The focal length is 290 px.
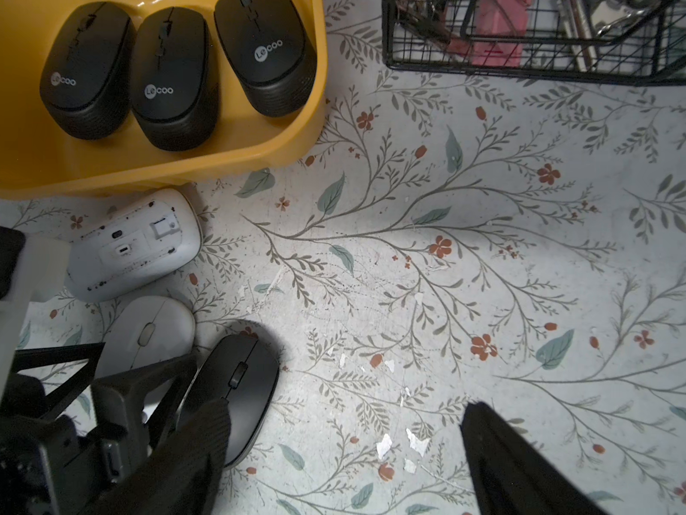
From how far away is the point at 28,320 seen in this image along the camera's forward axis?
25.6 centimetres

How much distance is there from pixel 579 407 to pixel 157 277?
329mm

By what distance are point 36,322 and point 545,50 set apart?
0.457m

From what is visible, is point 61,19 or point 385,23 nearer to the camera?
point 385,23

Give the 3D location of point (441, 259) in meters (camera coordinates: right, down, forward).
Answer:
(0.075, 0.001, 0.218)

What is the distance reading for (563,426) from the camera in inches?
8.31

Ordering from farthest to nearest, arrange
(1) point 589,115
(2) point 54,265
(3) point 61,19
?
(3) point 61,19 → (1) point 589,115 → (2) point 54,265

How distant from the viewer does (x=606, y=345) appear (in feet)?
0.679

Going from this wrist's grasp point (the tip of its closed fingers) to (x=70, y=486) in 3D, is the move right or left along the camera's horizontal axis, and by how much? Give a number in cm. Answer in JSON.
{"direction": "left", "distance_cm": 12.7}

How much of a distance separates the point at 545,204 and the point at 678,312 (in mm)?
116

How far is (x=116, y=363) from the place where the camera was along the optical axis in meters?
0.211

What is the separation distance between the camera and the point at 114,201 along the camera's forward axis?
0.808 ft

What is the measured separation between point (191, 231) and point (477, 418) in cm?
21.2

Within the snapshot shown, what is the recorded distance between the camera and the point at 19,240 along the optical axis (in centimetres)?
13.4

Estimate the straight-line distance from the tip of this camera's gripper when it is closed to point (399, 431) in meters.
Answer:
0.155

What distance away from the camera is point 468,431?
0.093 meters

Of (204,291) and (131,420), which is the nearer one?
(131,420)

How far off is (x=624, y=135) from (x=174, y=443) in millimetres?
304

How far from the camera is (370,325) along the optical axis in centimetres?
22.5

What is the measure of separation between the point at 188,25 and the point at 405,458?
0.348 meters

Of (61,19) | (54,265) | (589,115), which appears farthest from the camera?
(61,19)

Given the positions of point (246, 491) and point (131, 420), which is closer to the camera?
point (131, 420)

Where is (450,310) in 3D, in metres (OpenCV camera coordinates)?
(0.082, 0.037, 0.218)

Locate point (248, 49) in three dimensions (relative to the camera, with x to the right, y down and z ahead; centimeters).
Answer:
(-6.6, -13.5, 19.9)

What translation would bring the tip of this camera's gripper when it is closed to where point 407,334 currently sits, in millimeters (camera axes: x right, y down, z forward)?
(47, 6, 126)

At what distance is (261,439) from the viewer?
23.6 centimetres

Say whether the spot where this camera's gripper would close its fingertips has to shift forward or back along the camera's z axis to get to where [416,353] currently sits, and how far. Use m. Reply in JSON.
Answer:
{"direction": "forward", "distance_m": 0.126}
